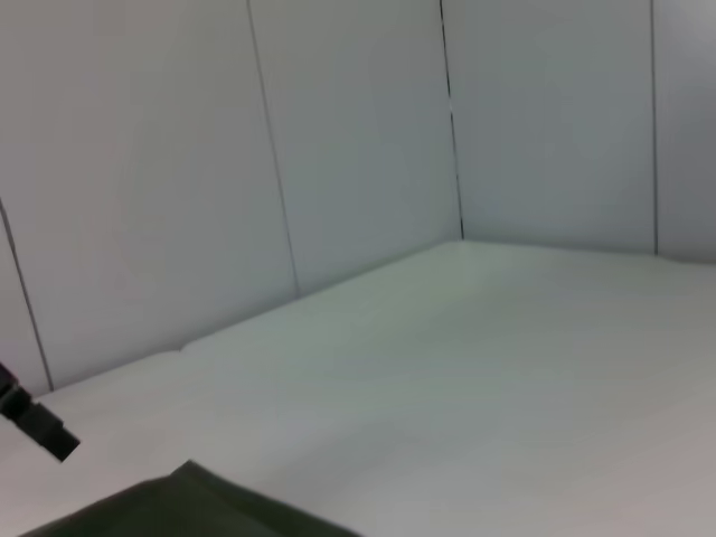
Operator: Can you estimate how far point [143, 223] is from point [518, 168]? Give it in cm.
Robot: 62 cm
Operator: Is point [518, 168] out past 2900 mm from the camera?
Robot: no
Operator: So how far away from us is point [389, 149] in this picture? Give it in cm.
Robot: 118 cm
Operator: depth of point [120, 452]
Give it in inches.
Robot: 26 in
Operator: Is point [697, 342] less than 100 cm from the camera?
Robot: yes
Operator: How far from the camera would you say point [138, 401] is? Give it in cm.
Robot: 77 cm
